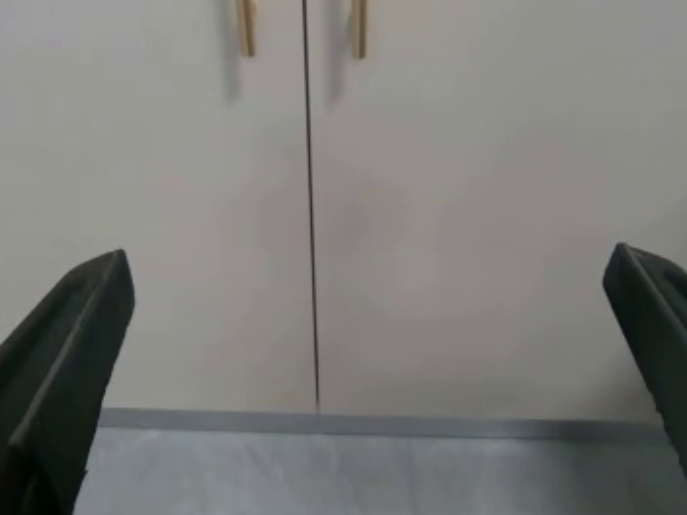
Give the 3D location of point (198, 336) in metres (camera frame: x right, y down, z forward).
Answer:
(-0.164, 0.090, 0.706)

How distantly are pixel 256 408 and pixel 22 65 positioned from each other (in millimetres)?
466

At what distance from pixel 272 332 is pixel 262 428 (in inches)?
9.95

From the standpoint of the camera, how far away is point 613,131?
548mm

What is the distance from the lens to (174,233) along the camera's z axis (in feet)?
2.015

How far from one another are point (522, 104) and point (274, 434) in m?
0.580

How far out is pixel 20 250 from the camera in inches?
24.59

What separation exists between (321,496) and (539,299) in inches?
15.57

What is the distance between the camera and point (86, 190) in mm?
583

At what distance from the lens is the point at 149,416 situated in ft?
2.887

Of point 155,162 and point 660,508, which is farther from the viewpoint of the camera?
point 660,508

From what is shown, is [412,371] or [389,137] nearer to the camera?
[389,137]

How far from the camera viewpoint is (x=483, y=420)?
2.777ft

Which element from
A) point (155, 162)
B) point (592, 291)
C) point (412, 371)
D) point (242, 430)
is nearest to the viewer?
point (155, 162)

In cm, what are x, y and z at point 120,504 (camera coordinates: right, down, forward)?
(-29.7, 32.8, 81.2)

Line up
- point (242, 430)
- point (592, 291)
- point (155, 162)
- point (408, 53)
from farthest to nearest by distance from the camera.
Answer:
point (242, 430)
point (592, 291)
point (155, 162)
point (408, 53)

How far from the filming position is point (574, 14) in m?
0.488

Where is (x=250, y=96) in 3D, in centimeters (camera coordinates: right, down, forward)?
(-7.7, -13.1, 52.9)

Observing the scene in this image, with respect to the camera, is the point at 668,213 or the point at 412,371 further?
the point at 412,371

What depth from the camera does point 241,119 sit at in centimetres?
54.2

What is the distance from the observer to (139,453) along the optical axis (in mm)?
867

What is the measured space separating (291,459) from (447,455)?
8.55 inches

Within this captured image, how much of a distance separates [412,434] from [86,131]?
0.590m
